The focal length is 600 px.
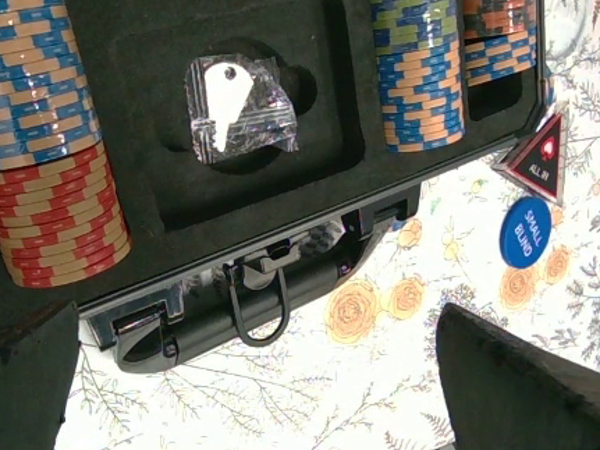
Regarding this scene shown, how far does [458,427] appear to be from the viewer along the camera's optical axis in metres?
0.13

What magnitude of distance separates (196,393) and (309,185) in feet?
0.41

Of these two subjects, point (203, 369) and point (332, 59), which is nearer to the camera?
point (332, 59)

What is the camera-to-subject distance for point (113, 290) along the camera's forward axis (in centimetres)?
20.0

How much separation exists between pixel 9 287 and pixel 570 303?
410mm

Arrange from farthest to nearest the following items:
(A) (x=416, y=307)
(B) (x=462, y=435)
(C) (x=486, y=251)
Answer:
(C) (x=486, y=251) > (A) (x=416, y=307) > (B) (x=462, y=435)

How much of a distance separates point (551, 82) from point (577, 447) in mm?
358

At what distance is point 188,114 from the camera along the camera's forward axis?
222 mm

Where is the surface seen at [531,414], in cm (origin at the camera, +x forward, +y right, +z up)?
(9.6, 3.6, -3.0)

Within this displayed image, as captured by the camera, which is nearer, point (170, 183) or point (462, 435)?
point (462, 435)

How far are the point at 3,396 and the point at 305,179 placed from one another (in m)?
0.16

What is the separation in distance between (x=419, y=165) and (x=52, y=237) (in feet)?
0.53

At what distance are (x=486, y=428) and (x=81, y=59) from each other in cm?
14.7

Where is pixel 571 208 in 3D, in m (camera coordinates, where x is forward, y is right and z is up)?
(0.439, 0.192, 0.012)

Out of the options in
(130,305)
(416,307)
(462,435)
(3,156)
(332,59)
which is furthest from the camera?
(416,307)

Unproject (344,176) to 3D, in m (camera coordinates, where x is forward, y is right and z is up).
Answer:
(0.246, 0.018, 0.020)

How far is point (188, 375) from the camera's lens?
0.29 meters

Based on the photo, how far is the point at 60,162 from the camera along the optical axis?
0.547 ft

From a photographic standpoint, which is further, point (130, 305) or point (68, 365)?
point (130, 305)

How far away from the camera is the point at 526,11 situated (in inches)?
10.44

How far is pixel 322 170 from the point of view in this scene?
24.6 centimetres

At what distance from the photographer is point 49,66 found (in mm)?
160

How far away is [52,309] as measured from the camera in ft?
0.43
